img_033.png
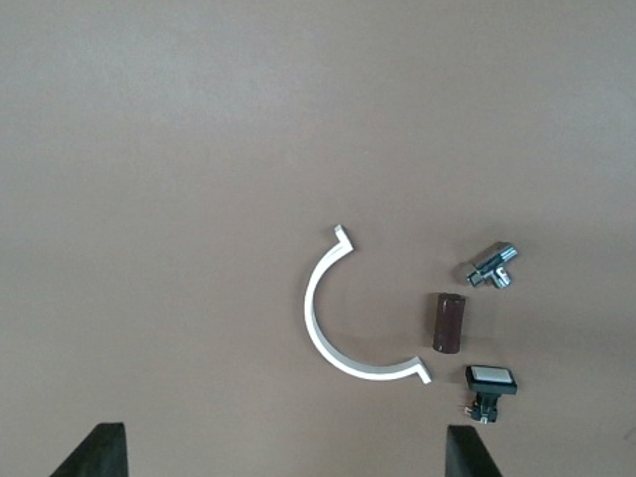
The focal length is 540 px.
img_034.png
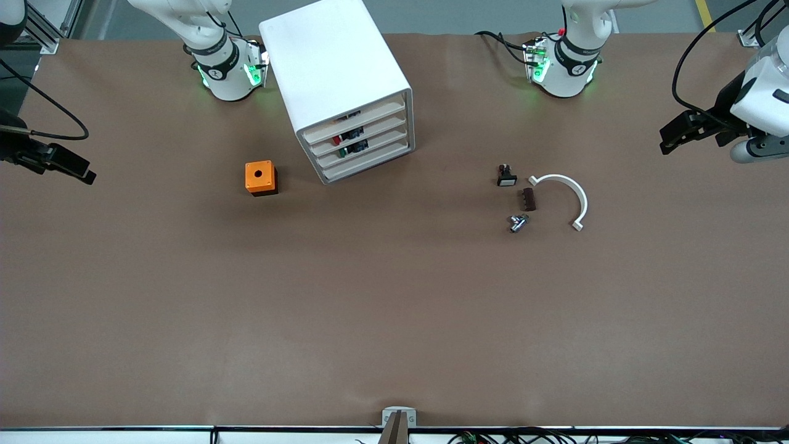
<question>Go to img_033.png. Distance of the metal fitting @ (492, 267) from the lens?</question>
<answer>Approximately 57.1cm.</answer>
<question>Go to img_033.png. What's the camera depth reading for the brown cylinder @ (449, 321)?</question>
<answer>Approximately 57.9cm.</answer>
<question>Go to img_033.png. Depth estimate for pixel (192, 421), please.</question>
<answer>Approximately 65.2cm.</answer>
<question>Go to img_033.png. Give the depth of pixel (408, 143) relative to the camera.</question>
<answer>Approximately 57.6cm.</answer>
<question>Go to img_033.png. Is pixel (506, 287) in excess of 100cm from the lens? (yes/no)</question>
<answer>No.</answer>
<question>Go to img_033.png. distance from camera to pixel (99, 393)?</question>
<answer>Approximately 65.5cm.</answer>
